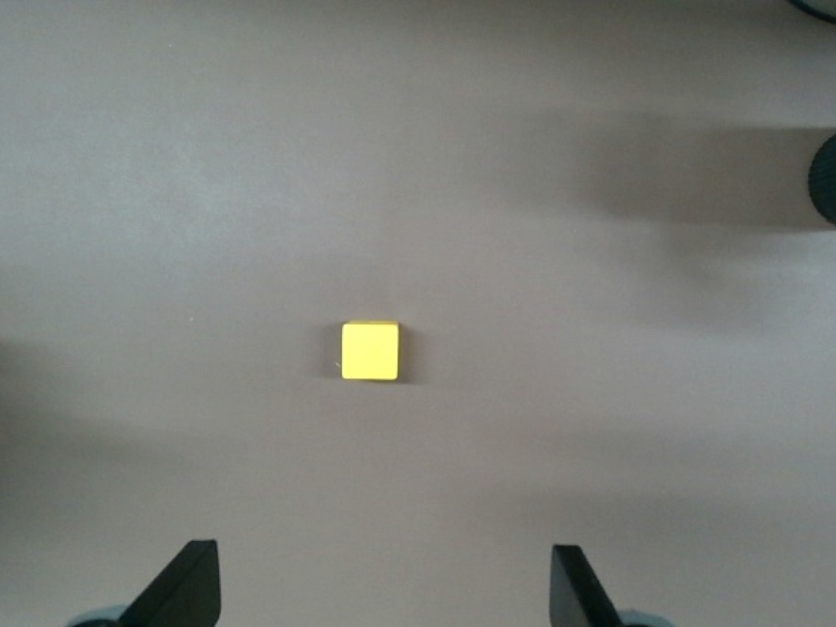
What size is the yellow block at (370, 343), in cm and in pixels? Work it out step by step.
Physical size ≈ 5.0 cm
Endpoints: (370, 322), (370, 379)
Size in pixels = 379 - 322 = 57 px
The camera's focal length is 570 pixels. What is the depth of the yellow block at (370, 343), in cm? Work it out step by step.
Depth = focal length × physical size / size in pixels = 570 × 5.0 / 57 = 50.0 cm
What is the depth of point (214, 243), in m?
0.54
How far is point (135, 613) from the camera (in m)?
0.12
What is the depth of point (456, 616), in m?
0.58
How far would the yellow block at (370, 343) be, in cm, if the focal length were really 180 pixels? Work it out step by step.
Depth = focal length × physical size / size in pixels = 180 × 5.0 / 57 = 15.8 cm
